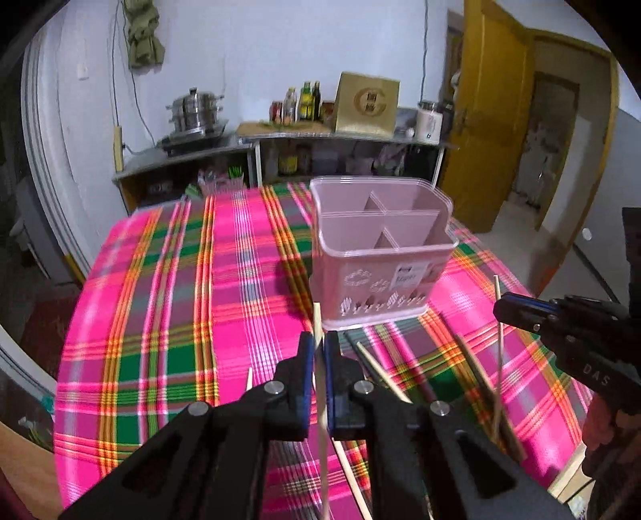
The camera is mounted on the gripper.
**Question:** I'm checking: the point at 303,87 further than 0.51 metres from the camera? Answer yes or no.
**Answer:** yes

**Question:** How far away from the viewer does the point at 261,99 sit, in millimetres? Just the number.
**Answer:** 1160

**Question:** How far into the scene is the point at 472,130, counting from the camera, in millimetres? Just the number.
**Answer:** 1117

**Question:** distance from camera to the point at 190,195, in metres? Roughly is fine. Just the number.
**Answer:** 1.08

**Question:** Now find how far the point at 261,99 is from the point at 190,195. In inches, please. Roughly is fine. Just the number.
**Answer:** 28

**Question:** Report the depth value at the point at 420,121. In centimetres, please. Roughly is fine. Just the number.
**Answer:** 105

